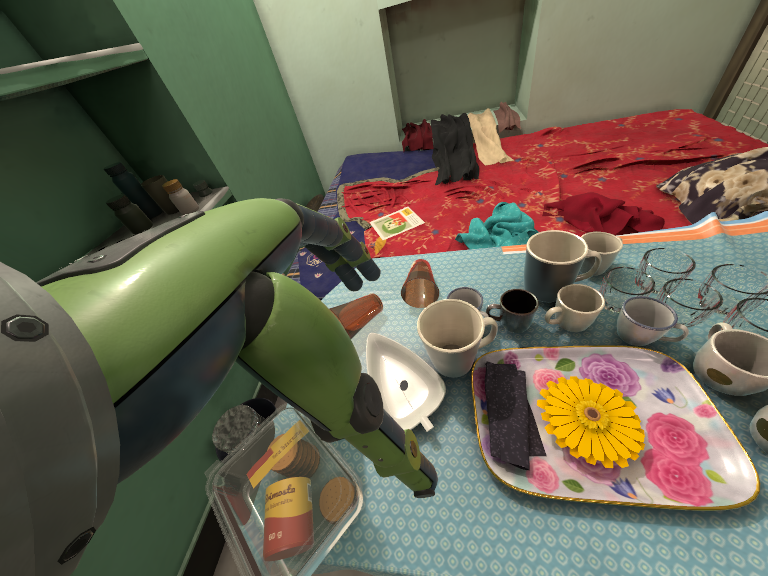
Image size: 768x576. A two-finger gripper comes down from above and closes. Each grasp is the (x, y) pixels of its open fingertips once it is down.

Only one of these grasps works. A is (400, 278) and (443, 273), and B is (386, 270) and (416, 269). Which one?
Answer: A

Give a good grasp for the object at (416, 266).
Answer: [[404, 278], [437, 276]]

